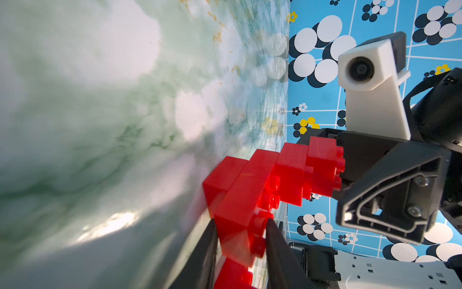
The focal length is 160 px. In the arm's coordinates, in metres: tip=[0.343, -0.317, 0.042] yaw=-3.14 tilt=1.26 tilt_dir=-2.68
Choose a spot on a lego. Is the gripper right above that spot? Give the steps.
Lego: at (249, 190)
Going straight down, the gripper lands at: (200, 219)
Offset right in the image ~ 0.003 m
Offset up in the image ~ 0.021 m
Image right, in the arm's axes = (cos(yaw), sin(yaw)) = (cos(-3.14), sin(-3.14)) = (-1.000, -0.002)
Image up, in the arm's axes = (-sin(yaw), cos(yaw)) = (0.002, -1.000)
Move = offset right * image right + offset up * image up = 0.003 * (-1.000, -0.002) + 0.021 * (0.002, -1.000) = (-0.003, -0.021) m
Target = tip + move = (0.343, -0.317) + (-0.003, -0.021) = (0.340, -0.338) m
Distance to move = sqrt((-0.003)**2 + (-0.021)**2) = 0.021 m
Lined up (within 0.02 m)? 0.021 >= 0.02, so no
